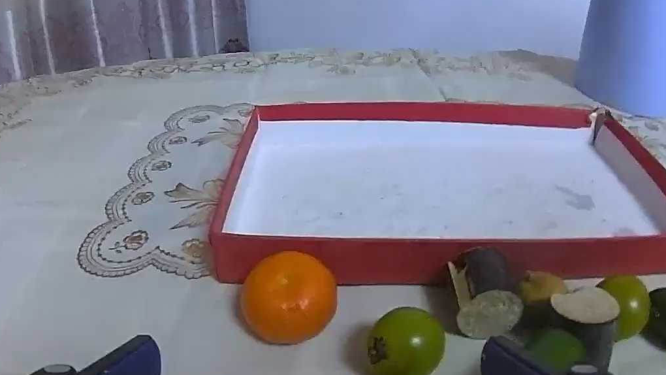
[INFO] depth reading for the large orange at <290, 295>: 9 in.
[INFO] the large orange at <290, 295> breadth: 2 in.
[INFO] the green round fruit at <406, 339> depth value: 8 in.
